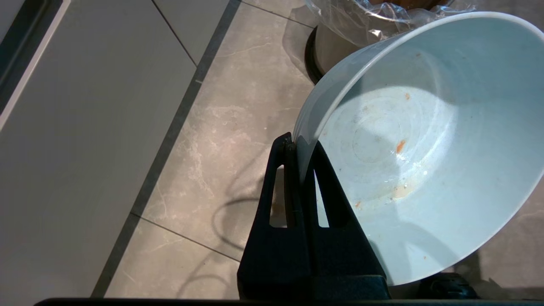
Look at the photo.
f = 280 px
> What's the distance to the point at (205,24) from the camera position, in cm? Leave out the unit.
55.4
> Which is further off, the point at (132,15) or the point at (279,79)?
point at (279,79)
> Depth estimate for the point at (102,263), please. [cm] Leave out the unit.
52.3
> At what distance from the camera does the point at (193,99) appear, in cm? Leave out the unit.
69.2
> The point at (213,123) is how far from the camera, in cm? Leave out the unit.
68.3
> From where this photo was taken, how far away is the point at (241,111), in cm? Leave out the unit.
68.5
